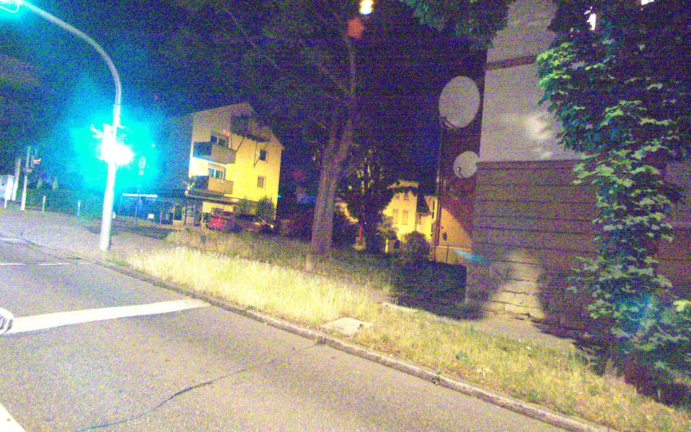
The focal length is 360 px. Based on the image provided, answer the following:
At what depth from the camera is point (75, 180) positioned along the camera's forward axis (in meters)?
37.9

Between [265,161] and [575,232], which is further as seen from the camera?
[265,161]

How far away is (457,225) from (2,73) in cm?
2573

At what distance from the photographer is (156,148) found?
104 feet

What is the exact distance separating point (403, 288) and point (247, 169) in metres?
28.7

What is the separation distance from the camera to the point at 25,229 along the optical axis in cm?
1204

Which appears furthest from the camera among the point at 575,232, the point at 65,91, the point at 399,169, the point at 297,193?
the point at 297,193

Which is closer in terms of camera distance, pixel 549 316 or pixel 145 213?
pixel 549 316

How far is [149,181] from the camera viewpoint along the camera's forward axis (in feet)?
105

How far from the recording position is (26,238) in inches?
402

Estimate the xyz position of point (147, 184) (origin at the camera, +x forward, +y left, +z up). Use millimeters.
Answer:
(32264, 18192, 3559)

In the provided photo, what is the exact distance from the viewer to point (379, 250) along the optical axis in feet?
59.4

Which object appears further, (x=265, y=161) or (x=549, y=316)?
(x=265, y=161)

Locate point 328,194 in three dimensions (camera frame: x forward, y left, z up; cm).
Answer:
(1208, 65, 102)

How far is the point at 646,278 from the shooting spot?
366 centimetres

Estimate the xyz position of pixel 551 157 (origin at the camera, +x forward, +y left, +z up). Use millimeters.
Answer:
(6721, -3876, 1238)

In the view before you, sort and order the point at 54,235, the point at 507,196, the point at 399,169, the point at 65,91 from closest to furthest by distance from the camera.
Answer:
the point at 507,196 → the point at 54,235 → the point at 399,169 → the point at 65,91

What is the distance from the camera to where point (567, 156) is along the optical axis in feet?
21.6

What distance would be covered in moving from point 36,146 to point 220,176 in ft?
41.4

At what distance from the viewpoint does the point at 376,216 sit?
22169 millimetres

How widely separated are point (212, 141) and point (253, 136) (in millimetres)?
5531

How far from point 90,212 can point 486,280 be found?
27.7 meters

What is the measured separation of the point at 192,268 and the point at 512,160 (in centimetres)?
674
